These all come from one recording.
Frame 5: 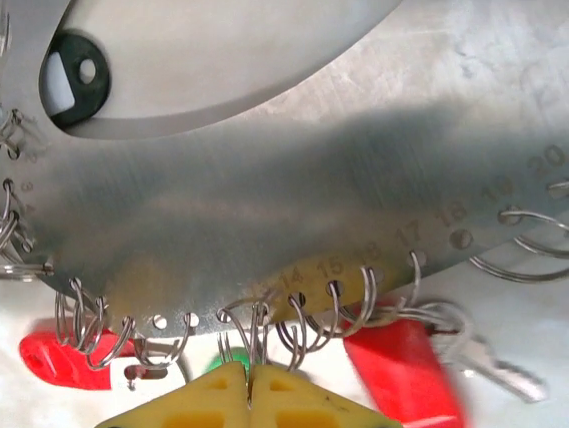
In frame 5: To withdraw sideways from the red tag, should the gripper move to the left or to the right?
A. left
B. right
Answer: A.
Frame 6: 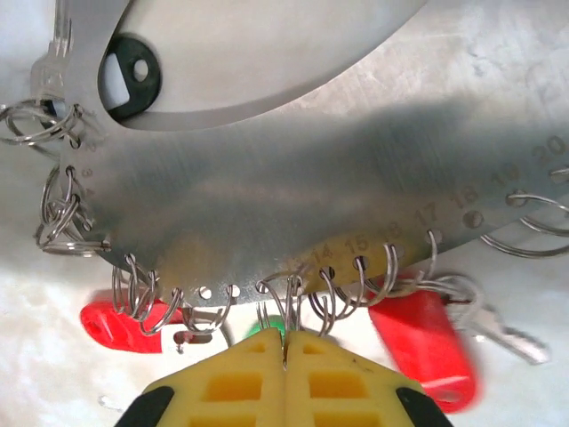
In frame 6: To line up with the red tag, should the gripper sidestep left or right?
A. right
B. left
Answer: A.
